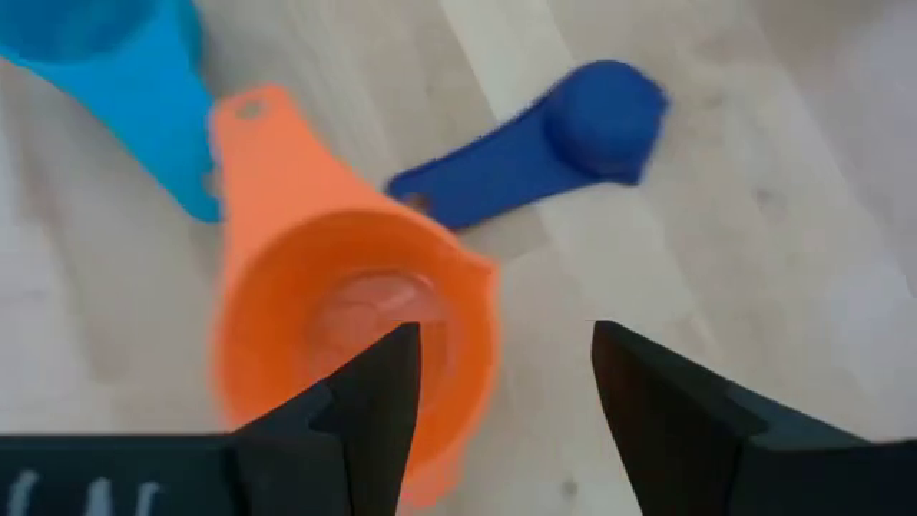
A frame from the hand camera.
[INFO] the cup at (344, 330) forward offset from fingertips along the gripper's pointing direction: 6 centimeters.
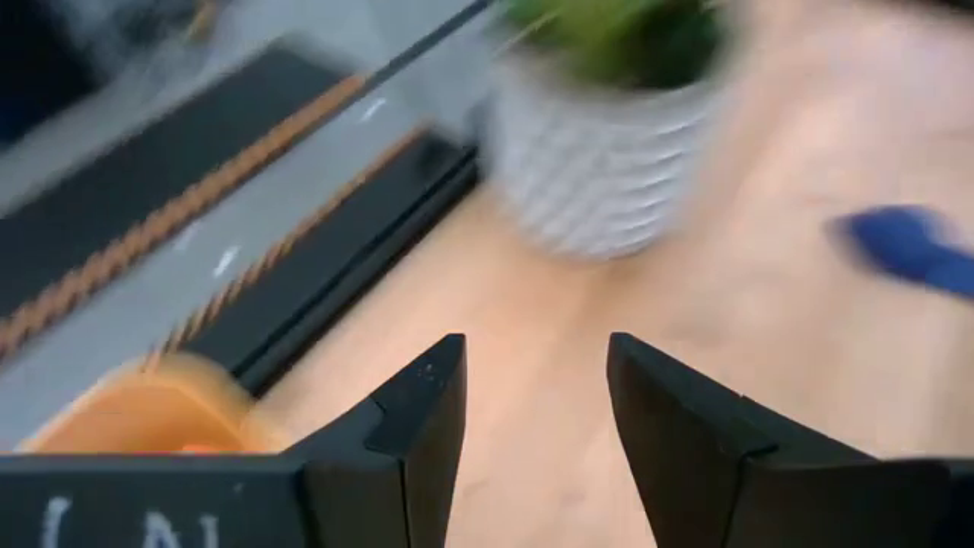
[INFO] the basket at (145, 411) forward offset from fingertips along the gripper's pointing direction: 7 centimeters.
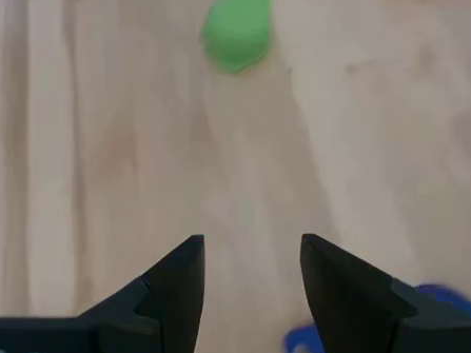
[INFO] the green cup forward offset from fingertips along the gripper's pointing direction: 21 centimeters.
